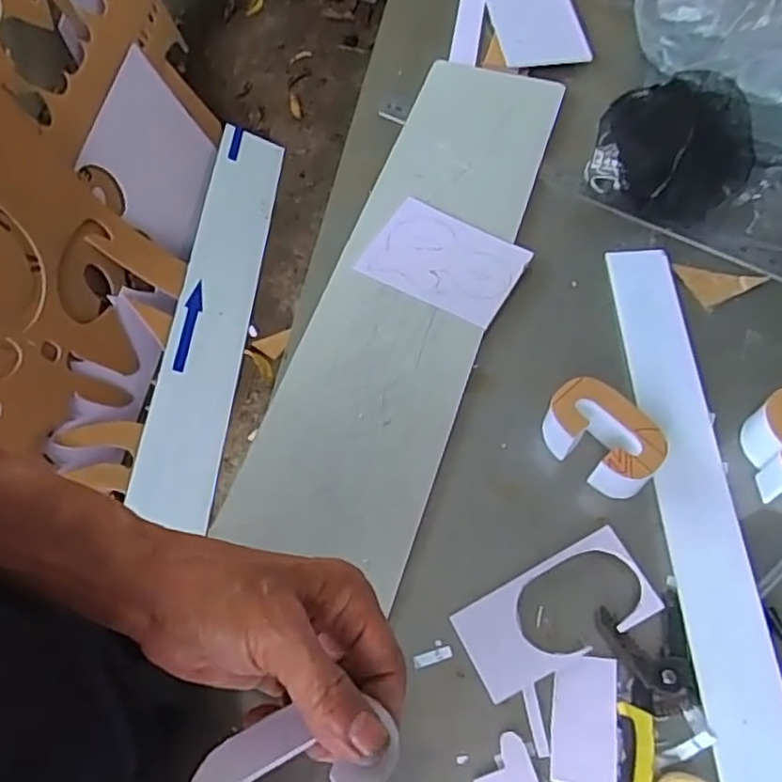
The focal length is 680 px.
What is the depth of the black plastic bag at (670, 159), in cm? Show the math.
Endpoints: (590, 159), (755, 159)
Physical size ≈ 15.0 cm
Apparent size = 755 - 590 = 165 px
Depth = focal length × physical size / apparent size = 680 × 15.0 / 165 = 61.8 cm
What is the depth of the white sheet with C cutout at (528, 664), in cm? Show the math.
Endpoints: (470, 661), (638, 567)
Physical size ≈ 12.7 cm
Apparent size = √((638 - 470)² + (661 - 567)²) = 193 px
Depth = focal length × physical size / apparent size = 680 × 12.7 / 193 = 44.7 cm
